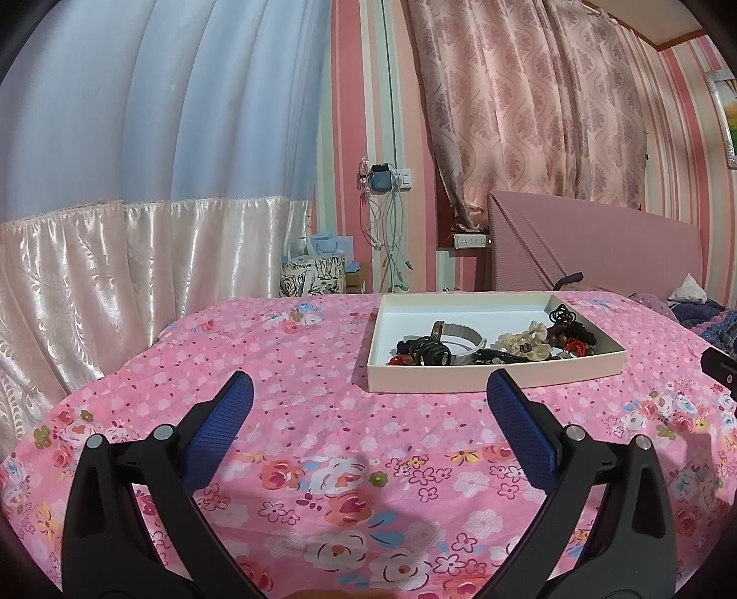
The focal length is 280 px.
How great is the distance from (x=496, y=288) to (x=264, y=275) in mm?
906

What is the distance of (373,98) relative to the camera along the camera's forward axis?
42.25 inches

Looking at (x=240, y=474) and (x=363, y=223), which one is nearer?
(x=240, y=474)

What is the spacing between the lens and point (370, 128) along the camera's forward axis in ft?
3.669

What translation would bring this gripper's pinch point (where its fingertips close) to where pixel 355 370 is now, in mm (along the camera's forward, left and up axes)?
(202, 15, -56)

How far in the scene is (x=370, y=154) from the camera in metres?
1.151

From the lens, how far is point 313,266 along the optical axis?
0.875m

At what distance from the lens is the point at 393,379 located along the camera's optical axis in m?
0.279

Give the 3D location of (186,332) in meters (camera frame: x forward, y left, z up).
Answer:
(0.415, 0.311, -0.066)

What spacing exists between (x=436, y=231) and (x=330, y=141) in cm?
62.7

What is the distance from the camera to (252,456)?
0.639 feet

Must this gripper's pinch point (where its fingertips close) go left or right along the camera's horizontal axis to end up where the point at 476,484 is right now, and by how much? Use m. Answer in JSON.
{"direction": "right", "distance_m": 0.078}

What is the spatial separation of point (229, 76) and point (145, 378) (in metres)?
0.617

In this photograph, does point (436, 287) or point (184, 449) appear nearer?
point (184, 449)

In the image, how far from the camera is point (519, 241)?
3.567 ft

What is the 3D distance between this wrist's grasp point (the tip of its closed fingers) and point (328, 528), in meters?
0.116

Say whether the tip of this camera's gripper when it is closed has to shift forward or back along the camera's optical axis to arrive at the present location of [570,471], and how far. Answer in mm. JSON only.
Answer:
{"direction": "back", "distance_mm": 85}

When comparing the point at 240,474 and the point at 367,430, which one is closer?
the point at 240,474

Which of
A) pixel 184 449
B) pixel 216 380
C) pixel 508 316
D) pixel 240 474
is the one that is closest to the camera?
pixel 184 449

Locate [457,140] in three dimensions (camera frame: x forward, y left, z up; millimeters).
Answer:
(1051, -381, 652)

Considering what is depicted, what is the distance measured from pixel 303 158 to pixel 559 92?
1308 mm

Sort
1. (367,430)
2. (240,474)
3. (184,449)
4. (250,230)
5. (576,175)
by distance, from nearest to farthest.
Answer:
(184,449), (240,474), (367,430), (250,230), (576,175)

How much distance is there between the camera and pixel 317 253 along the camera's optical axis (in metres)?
1.186

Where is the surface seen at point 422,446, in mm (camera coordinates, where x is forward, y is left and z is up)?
(208, -45, -125)

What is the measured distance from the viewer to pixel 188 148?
43.1 centimetres

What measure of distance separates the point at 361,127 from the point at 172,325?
110.1cm

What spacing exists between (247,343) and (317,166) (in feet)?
3.377
